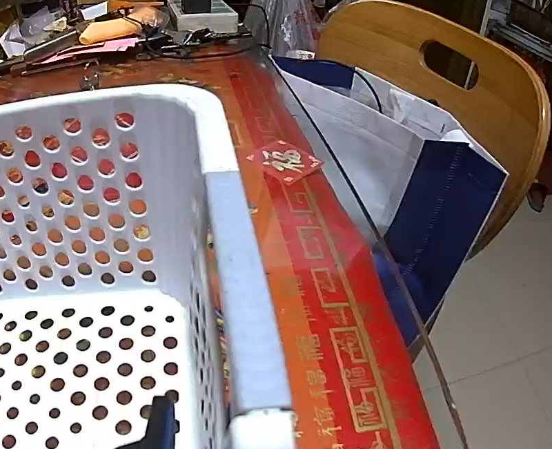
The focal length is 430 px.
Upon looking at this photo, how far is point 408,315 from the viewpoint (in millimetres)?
256

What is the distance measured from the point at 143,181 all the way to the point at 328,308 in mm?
132

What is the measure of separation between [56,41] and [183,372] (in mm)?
525

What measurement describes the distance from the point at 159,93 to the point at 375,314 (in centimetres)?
17.6

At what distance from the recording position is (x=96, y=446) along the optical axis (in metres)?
0.16

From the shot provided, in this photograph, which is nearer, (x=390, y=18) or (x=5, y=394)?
(x=5, y=394)

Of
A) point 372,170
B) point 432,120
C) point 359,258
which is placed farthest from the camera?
point 432,120

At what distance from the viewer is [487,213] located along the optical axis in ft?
1.49

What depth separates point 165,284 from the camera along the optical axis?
22.3 cm

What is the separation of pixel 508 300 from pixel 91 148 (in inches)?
58.81

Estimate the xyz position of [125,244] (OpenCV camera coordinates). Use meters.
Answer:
(-0.076, 0.009, 0.207)

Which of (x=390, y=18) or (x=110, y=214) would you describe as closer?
(x=110, y=214)

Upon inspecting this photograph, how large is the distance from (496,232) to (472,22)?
1.75 meters

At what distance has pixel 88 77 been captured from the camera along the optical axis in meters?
0.49

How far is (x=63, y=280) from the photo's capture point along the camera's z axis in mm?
212

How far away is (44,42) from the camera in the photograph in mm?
507

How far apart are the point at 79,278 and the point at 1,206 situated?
0.06m

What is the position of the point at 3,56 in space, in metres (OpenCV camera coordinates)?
(-0.390, -0.277, 0.513)

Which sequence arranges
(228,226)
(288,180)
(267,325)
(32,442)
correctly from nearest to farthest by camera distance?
(267,325) → (228,226) → (32,442) → (288,180)

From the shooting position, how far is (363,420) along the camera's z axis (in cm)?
19.9

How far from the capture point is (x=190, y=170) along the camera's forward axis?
17.5 cm

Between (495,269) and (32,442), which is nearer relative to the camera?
(32,442)

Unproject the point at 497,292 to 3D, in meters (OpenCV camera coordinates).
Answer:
(0.792, 0.200, 1.341)
